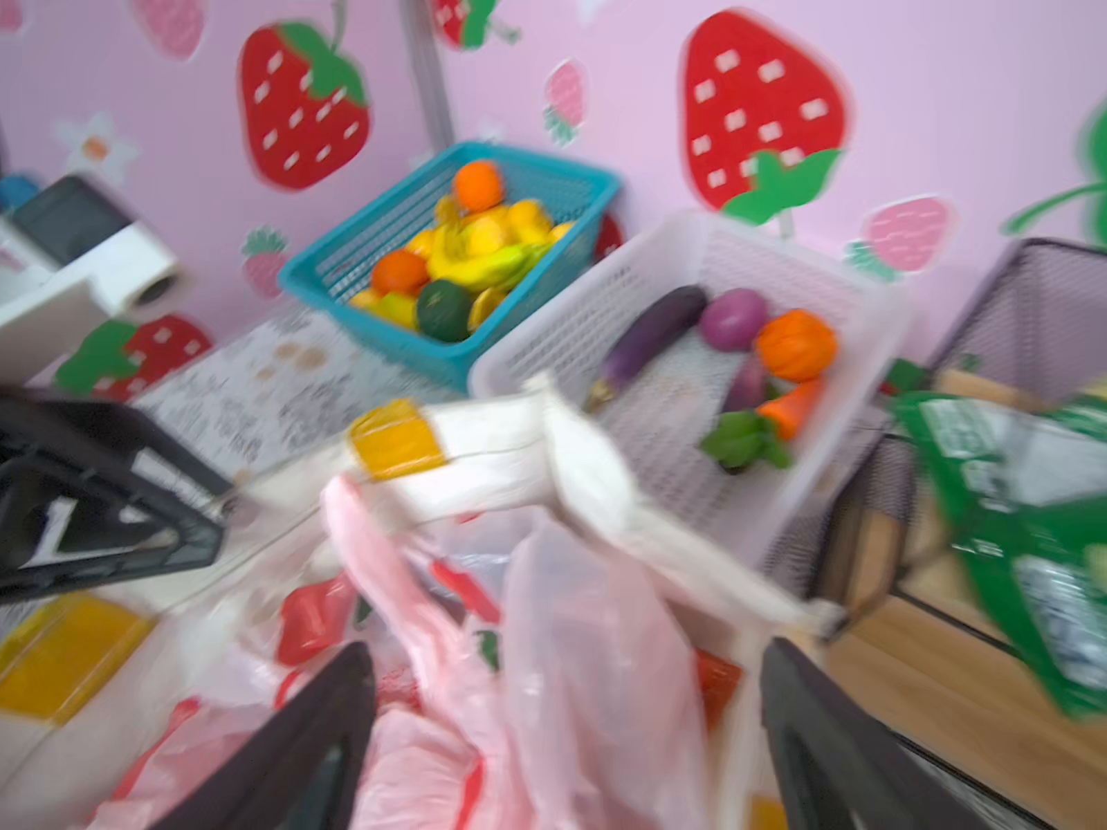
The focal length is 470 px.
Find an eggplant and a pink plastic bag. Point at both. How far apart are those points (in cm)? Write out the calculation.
Eggplant: at (665, 321), depth ~ 51.3 cm
Pink plastic bag: at (458, 684), depth ~ 19.5 cm
Gap across the image ~ 24.9 cm
Depth gap = 51.3 - 19.5 = 31.8 cm
Distance = sqrt(gap across the image**2 + depth gap**2) = sqrt(24.9**2 + 31.8**2) = 40.4 cm
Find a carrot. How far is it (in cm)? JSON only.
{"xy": [785, 410], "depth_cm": 40.5}
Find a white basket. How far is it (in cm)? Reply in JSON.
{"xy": [702, 249], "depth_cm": 54.7}
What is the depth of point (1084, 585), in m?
0.184
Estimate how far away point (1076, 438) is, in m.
0.219
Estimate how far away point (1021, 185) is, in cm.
35.5
